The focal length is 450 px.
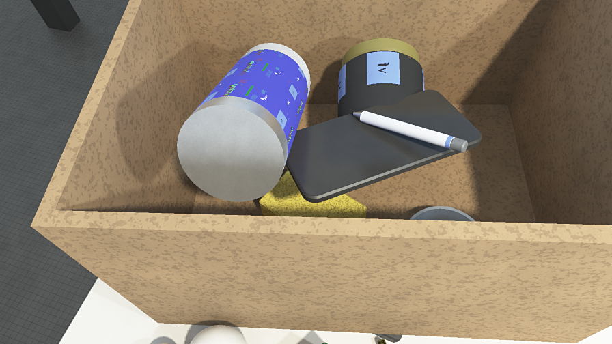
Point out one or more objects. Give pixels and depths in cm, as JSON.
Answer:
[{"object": "pen", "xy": [412, 131], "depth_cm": 35.2}, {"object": "phone", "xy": [372, 148], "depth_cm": 36.4}, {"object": "bottle", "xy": [246, 125], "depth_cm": 27.0}]

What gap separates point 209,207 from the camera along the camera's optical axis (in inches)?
20.16

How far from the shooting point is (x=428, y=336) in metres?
0.42

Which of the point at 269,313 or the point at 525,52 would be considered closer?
the point at 269,313

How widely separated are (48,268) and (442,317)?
1.26 meters

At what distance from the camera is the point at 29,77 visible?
1.72 m

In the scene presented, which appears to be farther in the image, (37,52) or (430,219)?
(37,52)

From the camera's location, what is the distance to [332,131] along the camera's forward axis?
38.0 centimetres

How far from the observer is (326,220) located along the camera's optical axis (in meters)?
0.25

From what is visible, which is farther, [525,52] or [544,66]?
[525,52]

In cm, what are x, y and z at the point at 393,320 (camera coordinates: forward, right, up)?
(38.5, 7.6, -12.8)

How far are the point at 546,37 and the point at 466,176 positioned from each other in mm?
166

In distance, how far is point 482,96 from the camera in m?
0.56

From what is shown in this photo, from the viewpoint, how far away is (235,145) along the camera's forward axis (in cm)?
27.8

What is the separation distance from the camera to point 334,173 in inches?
13.68

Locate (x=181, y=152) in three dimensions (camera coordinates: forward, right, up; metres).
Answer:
(0.286, -0.080, 0.012)

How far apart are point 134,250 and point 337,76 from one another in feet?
1.12

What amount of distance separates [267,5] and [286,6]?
0.066 feet
